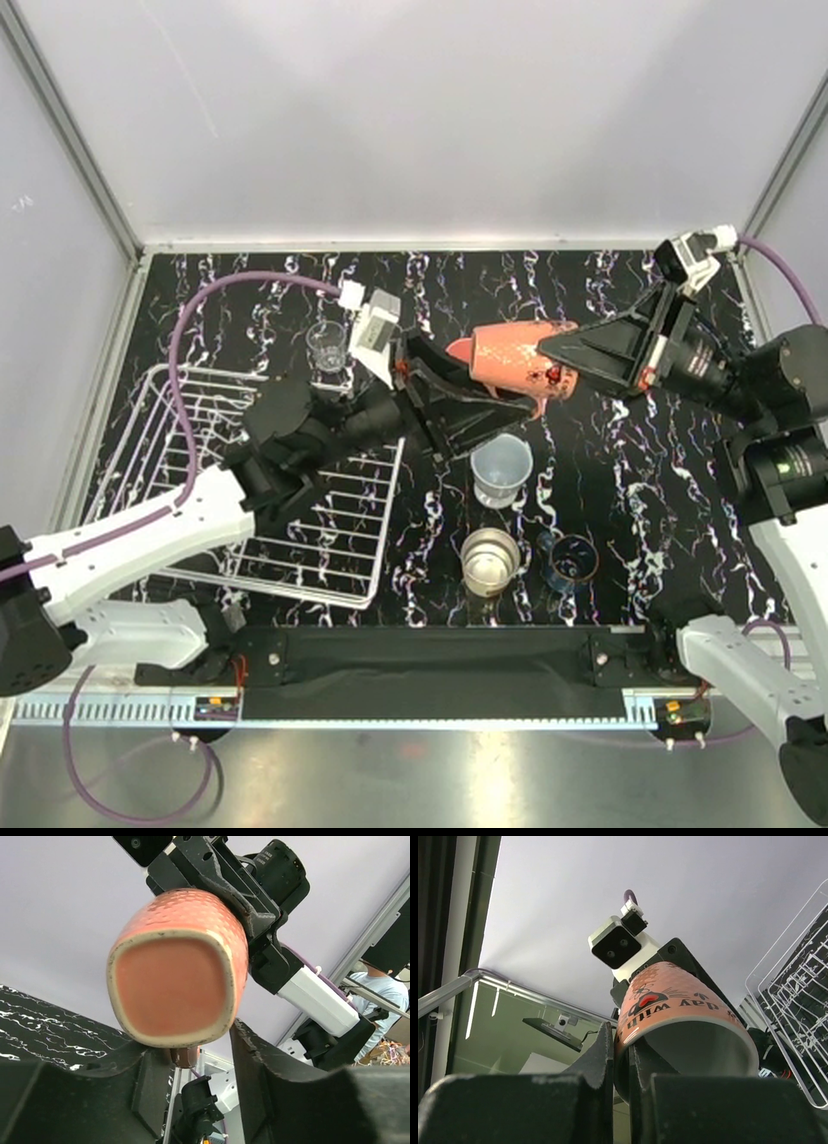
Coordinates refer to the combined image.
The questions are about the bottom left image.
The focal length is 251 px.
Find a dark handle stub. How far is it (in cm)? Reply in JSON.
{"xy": [186, 1057], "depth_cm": 11.8}
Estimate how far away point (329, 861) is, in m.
0.580
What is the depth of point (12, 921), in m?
0.643
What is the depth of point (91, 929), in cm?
65.3
